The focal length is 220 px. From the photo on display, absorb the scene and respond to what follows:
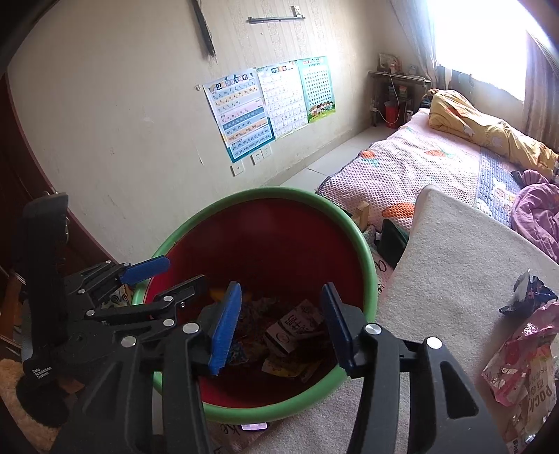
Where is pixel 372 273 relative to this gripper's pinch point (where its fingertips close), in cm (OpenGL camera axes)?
(7.3, 0.5, -3.1)

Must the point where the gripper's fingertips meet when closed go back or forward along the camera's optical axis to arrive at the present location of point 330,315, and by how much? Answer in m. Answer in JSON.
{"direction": "back", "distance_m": 0.035}

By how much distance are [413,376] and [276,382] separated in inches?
11.12

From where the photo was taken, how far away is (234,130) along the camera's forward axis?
126.1cm

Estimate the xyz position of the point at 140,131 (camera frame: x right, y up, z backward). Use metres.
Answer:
(-0.751, 0.558, -0.875)

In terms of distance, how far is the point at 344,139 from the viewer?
2.06 metres

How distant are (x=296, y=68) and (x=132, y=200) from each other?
1481 millimetres

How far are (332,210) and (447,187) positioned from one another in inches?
35.00

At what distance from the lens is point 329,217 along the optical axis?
8.24 inches

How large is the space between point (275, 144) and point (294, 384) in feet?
5.14

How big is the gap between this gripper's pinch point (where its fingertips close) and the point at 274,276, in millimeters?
208

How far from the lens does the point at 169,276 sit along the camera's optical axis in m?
0.24

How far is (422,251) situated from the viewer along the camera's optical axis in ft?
0.71

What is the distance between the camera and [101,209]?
0.91 metres

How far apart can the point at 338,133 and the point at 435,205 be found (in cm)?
200.4

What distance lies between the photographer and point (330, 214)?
0.21m

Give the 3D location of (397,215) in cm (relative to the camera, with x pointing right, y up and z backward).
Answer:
(41.1, 7.0, -67.3)

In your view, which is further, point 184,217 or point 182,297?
point 184,217

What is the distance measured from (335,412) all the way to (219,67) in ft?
4.83

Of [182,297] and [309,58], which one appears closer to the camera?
[182,297]

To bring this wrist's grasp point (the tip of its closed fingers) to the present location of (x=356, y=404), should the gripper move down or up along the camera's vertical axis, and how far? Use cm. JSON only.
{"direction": "down", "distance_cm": 11.1}

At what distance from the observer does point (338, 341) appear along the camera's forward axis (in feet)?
0.26

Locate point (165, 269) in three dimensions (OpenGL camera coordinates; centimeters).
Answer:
(-11.9, -3.6, -19.9)

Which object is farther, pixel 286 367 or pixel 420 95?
pixel 420 95

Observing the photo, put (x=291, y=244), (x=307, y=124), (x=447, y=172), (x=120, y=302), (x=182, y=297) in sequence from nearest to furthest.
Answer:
1. (x=182, y=297)
2. (x=291, y=244)
3. (x=120, y=302)
4. (x=447, y=172)
5. (x=307, y=124)

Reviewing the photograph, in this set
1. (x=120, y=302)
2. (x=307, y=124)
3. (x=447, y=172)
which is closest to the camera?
(x=120, y=302)

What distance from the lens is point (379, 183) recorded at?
78.4cm
